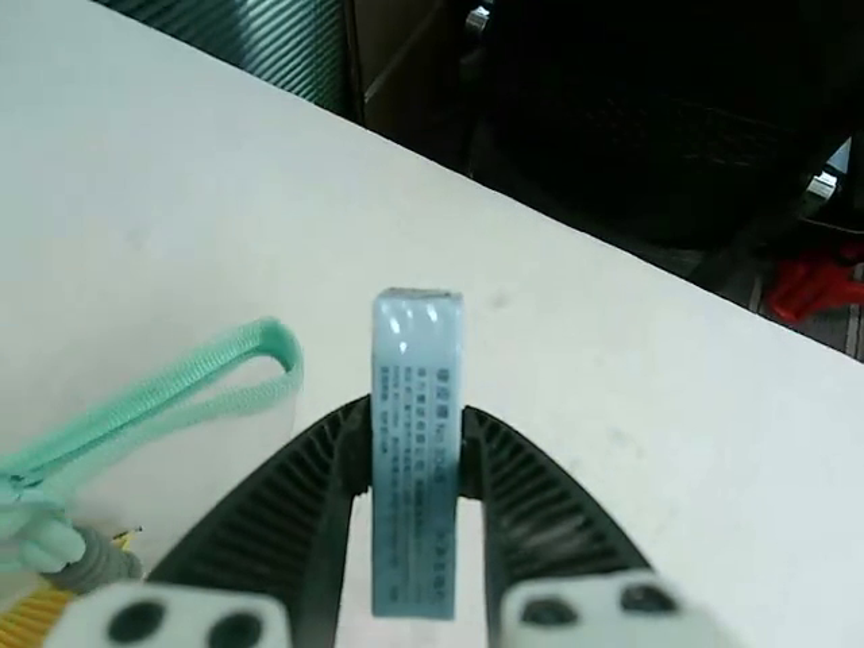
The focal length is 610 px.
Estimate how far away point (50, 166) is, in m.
0.469
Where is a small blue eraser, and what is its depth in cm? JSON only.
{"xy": [415, 323], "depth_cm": 12.4}
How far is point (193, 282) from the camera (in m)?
0.442
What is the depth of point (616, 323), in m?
0.477
